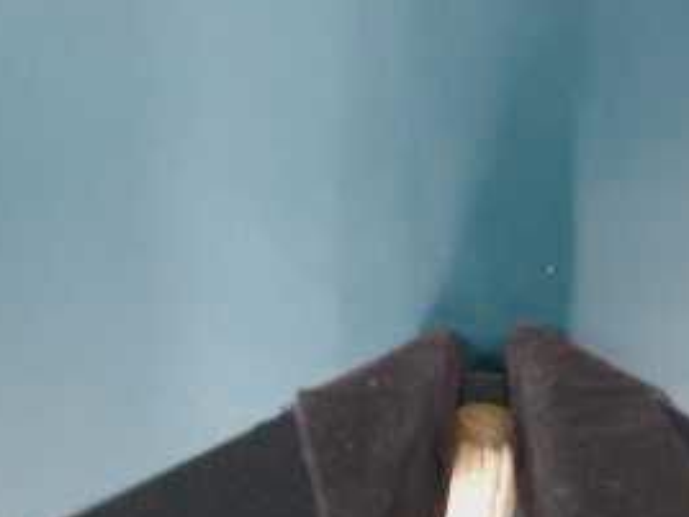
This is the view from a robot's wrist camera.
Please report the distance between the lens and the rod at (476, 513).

17.3 cm

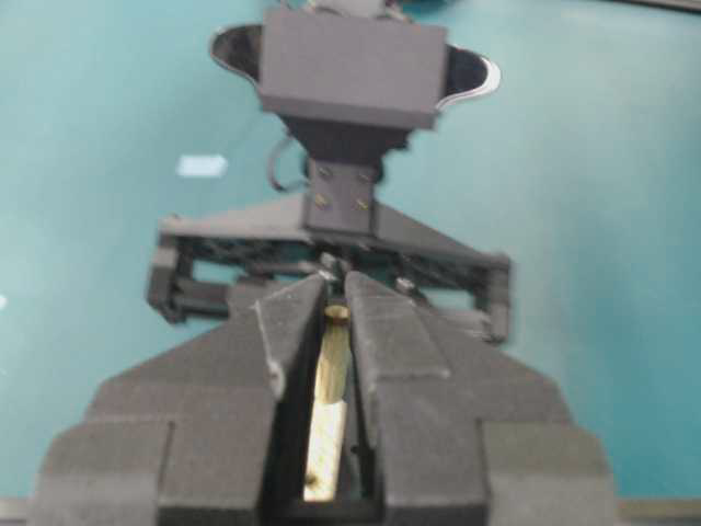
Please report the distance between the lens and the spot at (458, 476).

7.8 cm

